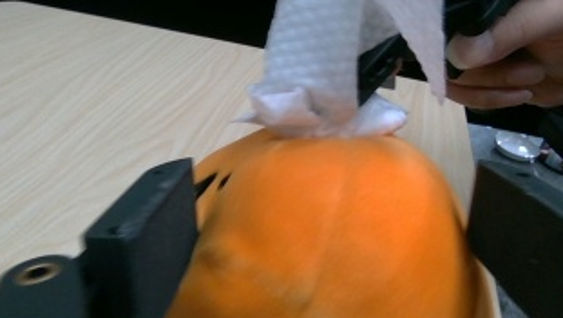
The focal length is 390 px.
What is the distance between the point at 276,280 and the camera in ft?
0.263

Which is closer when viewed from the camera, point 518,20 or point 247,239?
point 247,239

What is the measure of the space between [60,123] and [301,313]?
0.301 meters

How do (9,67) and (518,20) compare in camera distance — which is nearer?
(518,20)

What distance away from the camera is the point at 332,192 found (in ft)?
0.288

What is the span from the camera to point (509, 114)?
1259 mm

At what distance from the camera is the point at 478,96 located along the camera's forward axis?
0.196 m

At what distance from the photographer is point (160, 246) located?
76mm

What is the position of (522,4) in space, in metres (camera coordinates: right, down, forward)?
(0.093, -0.060, 0.146)

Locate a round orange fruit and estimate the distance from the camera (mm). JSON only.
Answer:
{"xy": [341, 248], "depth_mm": 81}

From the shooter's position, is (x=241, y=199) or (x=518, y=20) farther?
(x=518, y=20)

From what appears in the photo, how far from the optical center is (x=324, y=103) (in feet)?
0.371

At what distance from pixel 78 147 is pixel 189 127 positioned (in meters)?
0.081

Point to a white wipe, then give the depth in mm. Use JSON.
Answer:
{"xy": [350, 40], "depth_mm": 103}

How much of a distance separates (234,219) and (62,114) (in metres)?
0.291

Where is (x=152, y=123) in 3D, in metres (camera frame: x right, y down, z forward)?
(-0.104, -0.029, 0.324)

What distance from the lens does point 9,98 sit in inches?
13.31

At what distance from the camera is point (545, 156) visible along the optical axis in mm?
1474

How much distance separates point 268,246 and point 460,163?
0.277 metres
